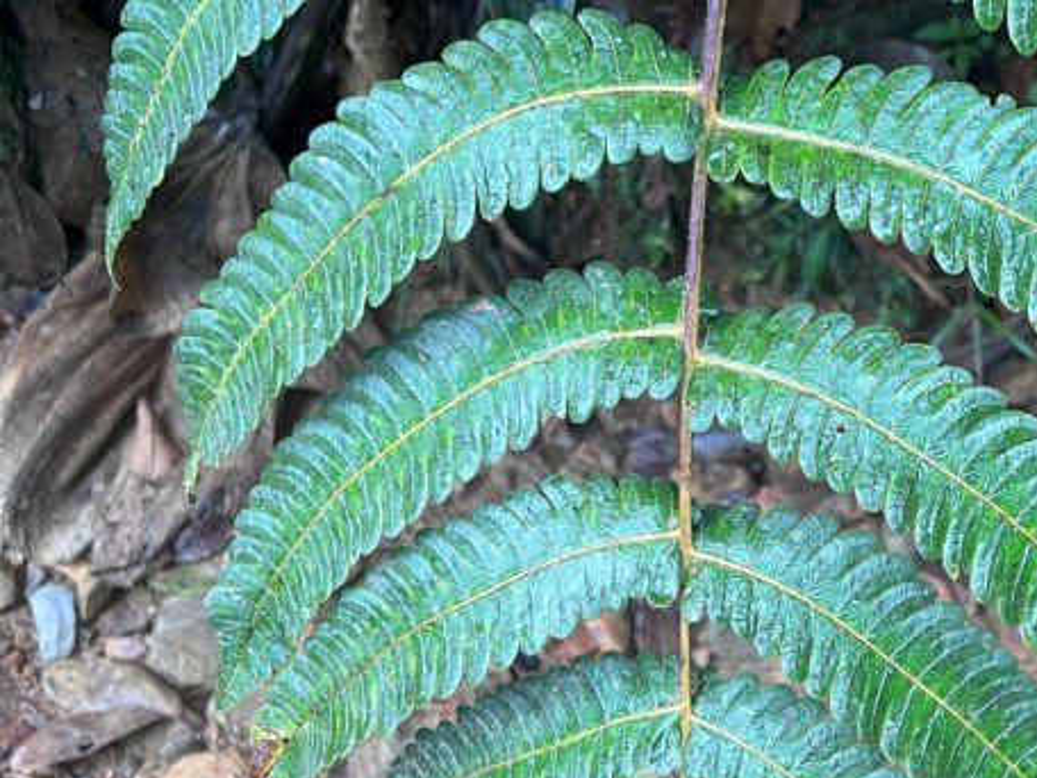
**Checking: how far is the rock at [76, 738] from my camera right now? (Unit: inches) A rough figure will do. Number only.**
24

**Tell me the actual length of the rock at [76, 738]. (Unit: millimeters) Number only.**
45

